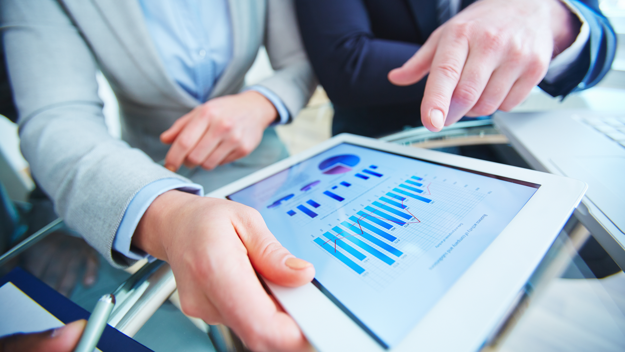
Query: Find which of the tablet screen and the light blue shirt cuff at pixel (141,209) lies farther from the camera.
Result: The light blue shirt cuff is the more distant one.
